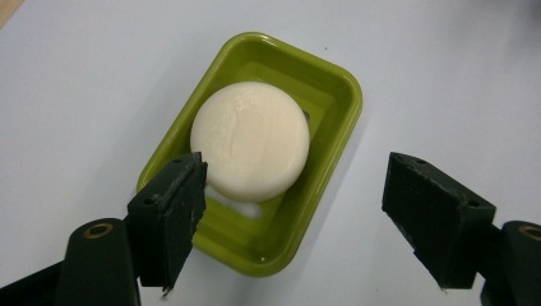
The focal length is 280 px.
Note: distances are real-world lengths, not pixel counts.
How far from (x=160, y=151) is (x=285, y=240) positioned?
83mm

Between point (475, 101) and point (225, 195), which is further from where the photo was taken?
point (475, 101)

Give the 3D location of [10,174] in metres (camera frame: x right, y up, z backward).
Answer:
(-0.177, -0.014, -0.188)

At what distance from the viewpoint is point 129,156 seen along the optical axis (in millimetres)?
191

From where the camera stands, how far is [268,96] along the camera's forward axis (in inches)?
5.87

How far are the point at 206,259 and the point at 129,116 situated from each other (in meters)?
0.114

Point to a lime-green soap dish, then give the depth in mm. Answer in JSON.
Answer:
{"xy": [332, 89], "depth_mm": 179}

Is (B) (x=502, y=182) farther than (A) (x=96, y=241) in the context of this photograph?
Yes

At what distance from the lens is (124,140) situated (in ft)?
0.637

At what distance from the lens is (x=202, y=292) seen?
16.7 cm

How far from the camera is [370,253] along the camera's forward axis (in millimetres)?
175

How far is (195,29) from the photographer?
0.218 m

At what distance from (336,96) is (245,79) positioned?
2.50 inches

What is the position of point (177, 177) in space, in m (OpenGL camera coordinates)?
(-0.026, -0.007, -0.077)

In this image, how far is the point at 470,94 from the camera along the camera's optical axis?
0.686 ft

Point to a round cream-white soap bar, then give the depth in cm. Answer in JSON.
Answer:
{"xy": [250, 138], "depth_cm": 14.2}

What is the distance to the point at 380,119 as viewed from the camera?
0.661ft

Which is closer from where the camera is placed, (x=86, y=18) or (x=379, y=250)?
(x=379, y=250)
